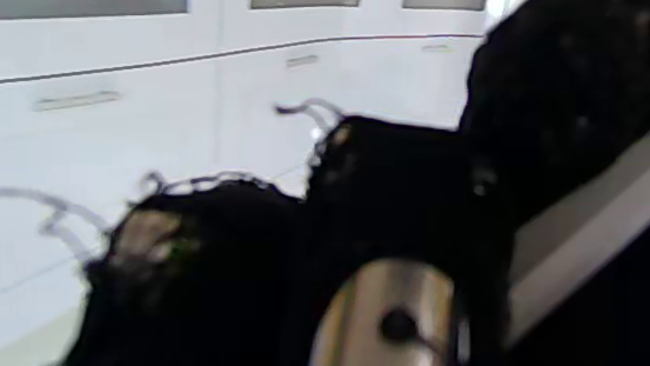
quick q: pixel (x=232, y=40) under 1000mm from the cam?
Yes.
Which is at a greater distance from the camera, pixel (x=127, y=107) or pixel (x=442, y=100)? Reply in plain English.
Probably pixel (x=442, y=100).
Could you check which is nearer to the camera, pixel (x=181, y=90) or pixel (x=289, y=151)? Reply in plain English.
Pixel (x=181, y=90) is in front.
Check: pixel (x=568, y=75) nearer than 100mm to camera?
Yes.
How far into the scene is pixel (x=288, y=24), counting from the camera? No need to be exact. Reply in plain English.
Maybe 753mm.
